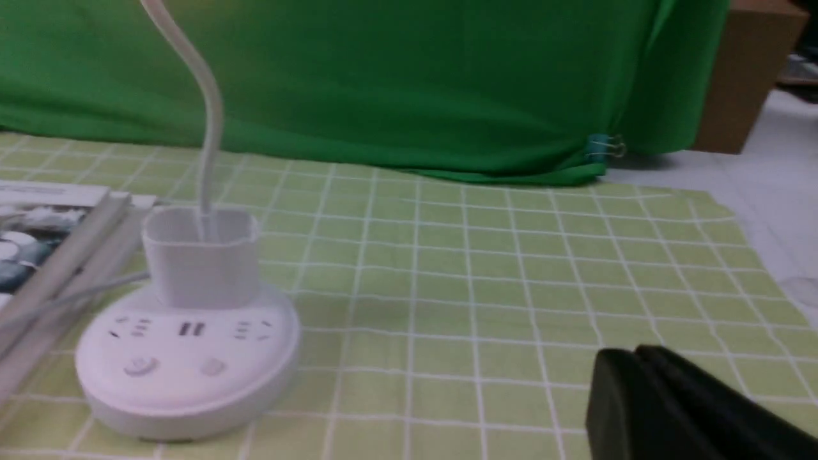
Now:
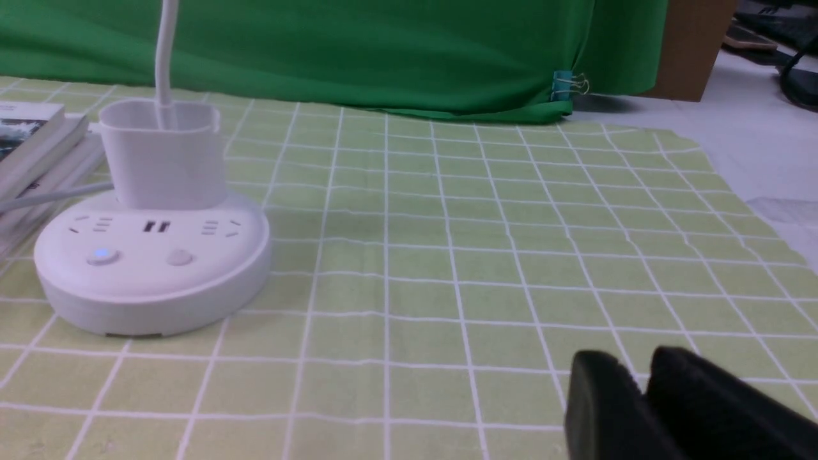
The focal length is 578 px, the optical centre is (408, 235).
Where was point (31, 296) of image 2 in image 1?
[71, 394]
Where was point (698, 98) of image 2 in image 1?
[738, 151]
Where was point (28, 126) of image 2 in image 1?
[76, 214]
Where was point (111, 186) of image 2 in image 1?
[151, 278]
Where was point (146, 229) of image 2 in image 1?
[181, 332]
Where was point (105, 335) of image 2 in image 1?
[138, 439]
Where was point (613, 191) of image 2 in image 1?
[642, 270]
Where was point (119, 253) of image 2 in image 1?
[155, 361]
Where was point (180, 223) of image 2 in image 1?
[214, 325]
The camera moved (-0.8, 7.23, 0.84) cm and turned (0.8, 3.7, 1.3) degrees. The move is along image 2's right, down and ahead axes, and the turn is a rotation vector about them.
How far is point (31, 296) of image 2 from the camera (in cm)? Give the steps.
Match in image 1: (71, 394)
Lens distortion: small
Without the rotation = (71, 394) rotated by (-0.8, -3.7, -1.3) degrees = (21, 418)
Parallax in y = 418 - 296 = 122 px
Pixels from centre = 418 - 235 = 183 px
Depth = (focal length * move down - pixels from centre * move ahead) / parallax = (578 * 7.23 - 183 * 0.84) / 122 = (4178.94 - 153.72) / 122 = 4025.22 / 122 = 33.0 cm
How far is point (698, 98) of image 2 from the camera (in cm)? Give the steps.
Match in image 1: (738, 151)
Lens distortion: small
Without the rotation = (738, 151) rotated by (-0.8, -3.7, -1.3) degrees = (688, 155)
Parallax in y = 155 - 98 = 57 px
Pixels from centre = 155 - 235 = -80 px
Depth = (focal length * move down - pixels from centre * move ahead) / parallax = (578 * 7.23 - (-80) * 0.84) / 57 = (4178.94 - (-67.2)) / 57 = 4246.14 / 57 = 74.5 cm
